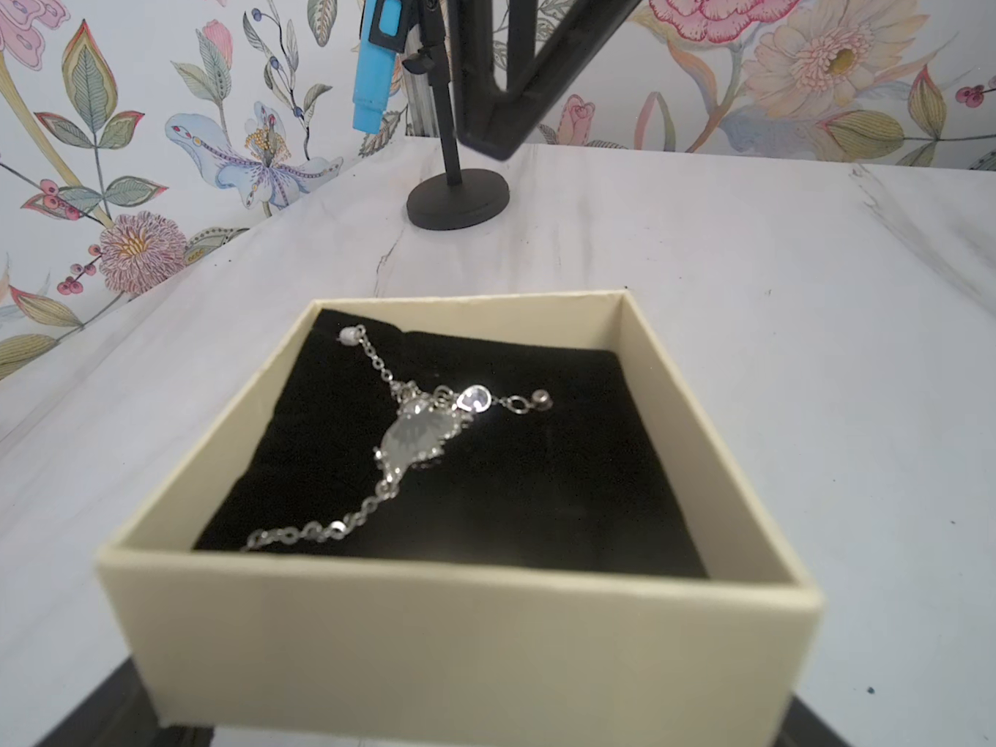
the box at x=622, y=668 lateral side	right
